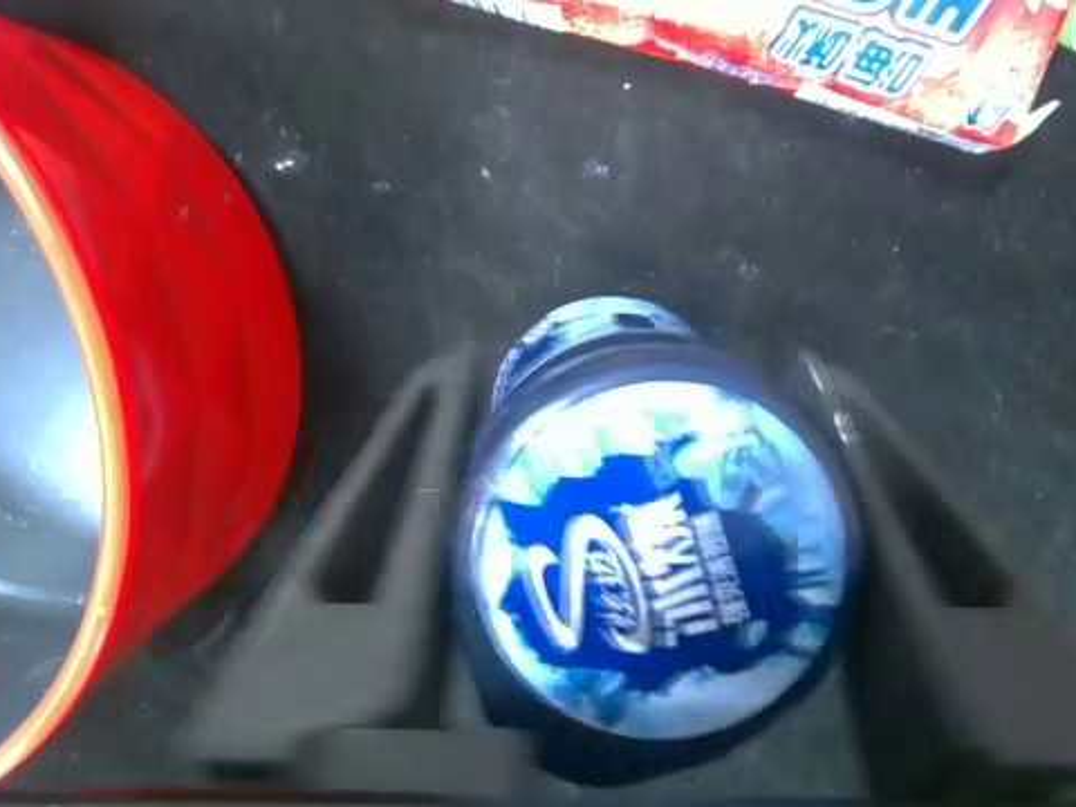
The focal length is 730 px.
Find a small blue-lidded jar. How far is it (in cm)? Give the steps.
Pixel: (660, 541)
Edge pixels: (464, 498), (841, 606)
Span in pixels = √((841 − 464)² + (606 − 498)²) = 392 px
Real span ≈ 4.2 cm
Distance from the camera = focal length × real span / span in pixels = 730 × 4.2 / 392 = 7.8 cm
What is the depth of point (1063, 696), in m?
0.069
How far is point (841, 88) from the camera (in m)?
0.125
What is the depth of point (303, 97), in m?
0.145
